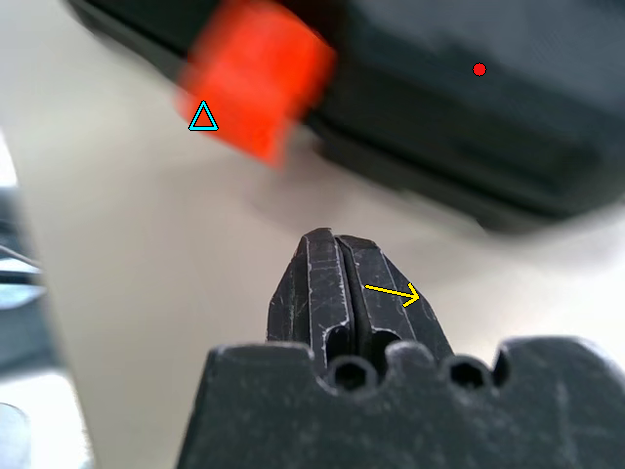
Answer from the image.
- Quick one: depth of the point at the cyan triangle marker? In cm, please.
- Approximately 10.6 cm
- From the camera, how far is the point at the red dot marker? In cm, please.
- Approximately 10.4 cm
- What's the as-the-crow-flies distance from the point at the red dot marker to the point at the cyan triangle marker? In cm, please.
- Approximately 7.5 cm
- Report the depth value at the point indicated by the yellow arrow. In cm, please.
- Approximately 7.2 cm
